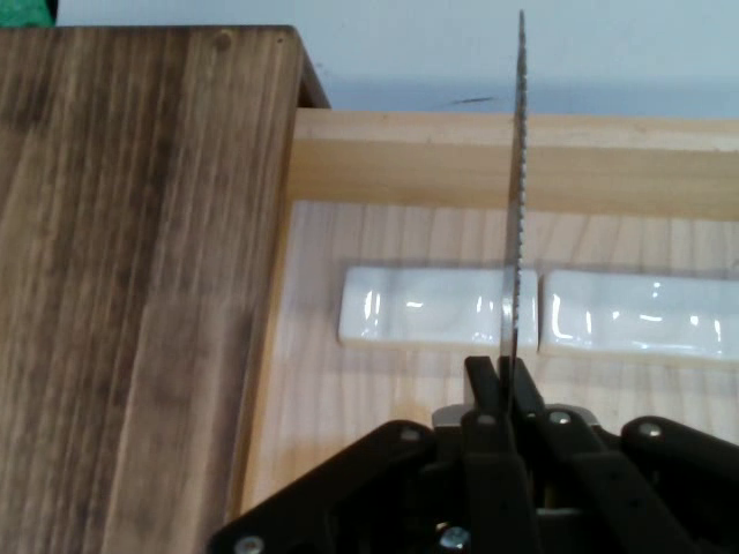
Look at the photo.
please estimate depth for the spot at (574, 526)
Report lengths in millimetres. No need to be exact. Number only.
106

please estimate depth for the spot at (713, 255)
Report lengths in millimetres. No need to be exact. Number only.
375

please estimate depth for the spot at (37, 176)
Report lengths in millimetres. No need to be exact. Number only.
322

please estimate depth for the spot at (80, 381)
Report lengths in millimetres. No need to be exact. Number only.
293

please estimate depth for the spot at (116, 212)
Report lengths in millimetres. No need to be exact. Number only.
311

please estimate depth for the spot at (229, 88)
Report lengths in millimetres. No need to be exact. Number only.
318

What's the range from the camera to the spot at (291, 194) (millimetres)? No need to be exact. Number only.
408

